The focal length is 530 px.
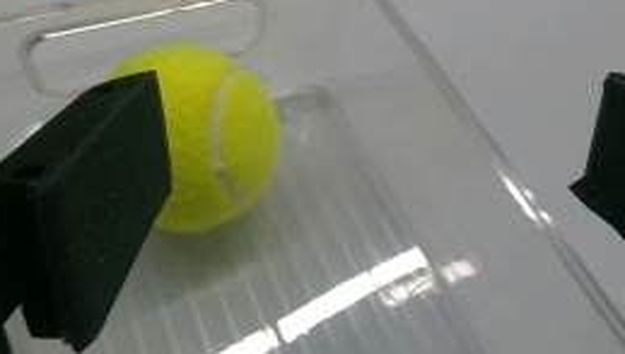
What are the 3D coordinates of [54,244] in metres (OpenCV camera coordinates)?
(-0.033, 0.009, 0.070)

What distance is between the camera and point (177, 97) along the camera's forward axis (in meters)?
0.17

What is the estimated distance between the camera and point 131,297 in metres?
0.20

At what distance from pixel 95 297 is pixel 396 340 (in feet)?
0.46

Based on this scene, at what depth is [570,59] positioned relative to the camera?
0.29 meters

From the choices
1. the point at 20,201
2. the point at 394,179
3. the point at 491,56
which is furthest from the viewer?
the point at 491,56

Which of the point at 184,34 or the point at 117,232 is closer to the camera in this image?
the point at 117,232

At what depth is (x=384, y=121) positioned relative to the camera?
24.9cm

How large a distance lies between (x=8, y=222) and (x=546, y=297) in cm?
19.9

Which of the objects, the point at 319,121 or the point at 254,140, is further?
the point at 319,121

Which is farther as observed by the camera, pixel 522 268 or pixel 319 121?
pixel 319 121

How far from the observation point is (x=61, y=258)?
71 mm

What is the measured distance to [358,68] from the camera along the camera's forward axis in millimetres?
264

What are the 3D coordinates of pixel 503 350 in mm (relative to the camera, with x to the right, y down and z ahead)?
(72, 65, 197)

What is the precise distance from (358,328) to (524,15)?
0.22 m

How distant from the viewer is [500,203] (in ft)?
0.76

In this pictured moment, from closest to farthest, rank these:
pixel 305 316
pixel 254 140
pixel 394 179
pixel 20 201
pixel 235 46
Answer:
pixel 20 201 → pixel 254 140 → pixel 305 316 → pixel 394 179 → pixel 235 46

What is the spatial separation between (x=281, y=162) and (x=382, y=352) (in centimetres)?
9.0

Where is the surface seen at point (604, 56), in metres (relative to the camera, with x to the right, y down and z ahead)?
(0.171, -0.071, 0.292)

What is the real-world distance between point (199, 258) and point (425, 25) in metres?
0.18

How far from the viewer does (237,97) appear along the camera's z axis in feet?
0.56

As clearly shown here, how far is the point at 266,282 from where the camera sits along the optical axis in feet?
0.67
